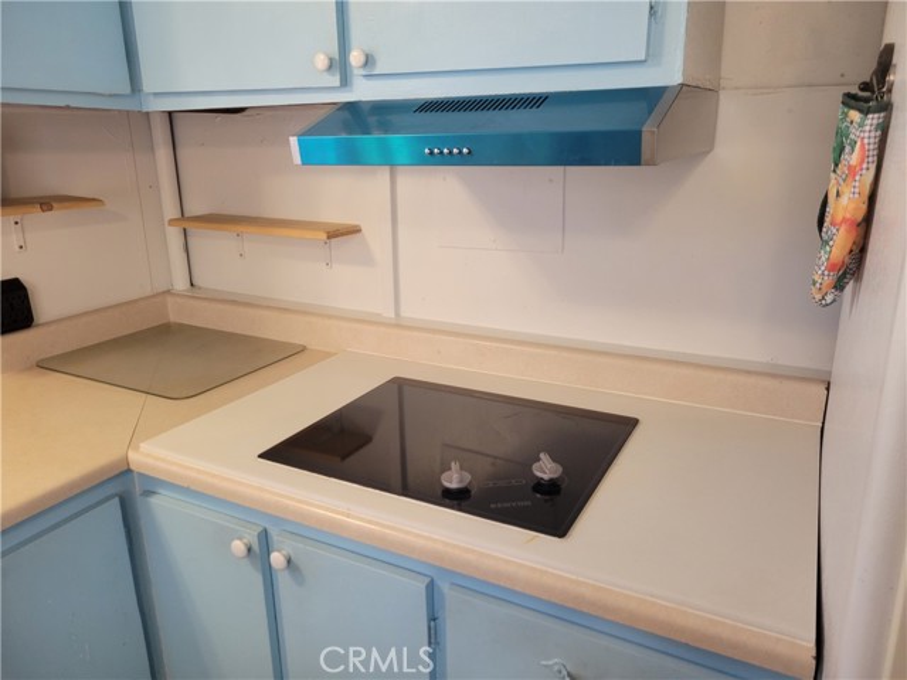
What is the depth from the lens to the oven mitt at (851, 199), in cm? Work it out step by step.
Edge pixels: (867, 94), (825, 307)
Physical size across the view ~ 28.0 cm
Size in pixels = sqrt((867 - 825)**2 + (307 - 94)**2) = 217 px
Focal length ~ 680 px
Distance from the camera = focal length * physical size / size in pixels = 680 * 28.0 / 217 = 87.7 cm
